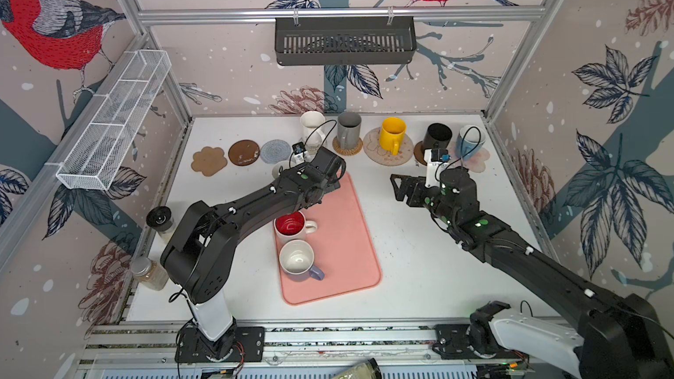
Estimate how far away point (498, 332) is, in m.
0.621
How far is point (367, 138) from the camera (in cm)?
115.4
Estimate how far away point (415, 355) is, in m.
0.735
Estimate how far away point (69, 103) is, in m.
0.726
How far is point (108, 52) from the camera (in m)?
0.848
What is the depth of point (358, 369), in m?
0.678
